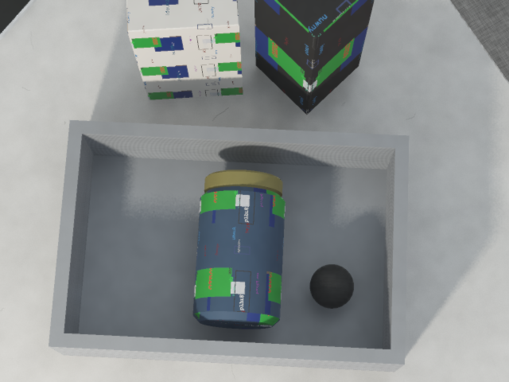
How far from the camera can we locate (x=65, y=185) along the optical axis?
0.97m

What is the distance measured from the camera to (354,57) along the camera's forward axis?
3.387 feet

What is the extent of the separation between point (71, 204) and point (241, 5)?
27.2 cm

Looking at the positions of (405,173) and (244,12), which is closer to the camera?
(405,173)

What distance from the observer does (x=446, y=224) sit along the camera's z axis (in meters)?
1.04

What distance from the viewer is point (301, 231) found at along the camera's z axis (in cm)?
103.5

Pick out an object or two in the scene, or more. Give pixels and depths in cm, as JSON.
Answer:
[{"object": "jar", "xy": [239, 251], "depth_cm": 95.4}, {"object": "box", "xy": [186, 47], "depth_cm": 94.2}]

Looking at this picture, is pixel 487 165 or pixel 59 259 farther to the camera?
pixel 487 165

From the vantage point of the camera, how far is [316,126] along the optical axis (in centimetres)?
106.2

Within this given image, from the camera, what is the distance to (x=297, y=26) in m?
0.89

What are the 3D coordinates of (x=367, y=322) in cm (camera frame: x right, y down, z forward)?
(10.3, 12.0, 101.4)

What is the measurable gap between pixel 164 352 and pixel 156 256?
0.12m

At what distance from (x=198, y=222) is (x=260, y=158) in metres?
0.08

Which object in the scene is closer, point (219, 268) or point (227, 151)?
point (219, 268)

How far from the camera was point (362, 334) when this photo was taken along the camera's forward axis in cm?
101.2

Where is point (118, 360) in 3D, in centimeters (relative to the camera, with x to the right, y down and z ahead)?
(-12.4, 15.4, 101.1)

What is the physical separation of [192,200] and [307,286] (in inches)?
5.28

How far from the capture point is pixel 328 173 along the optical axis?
1.05 metres
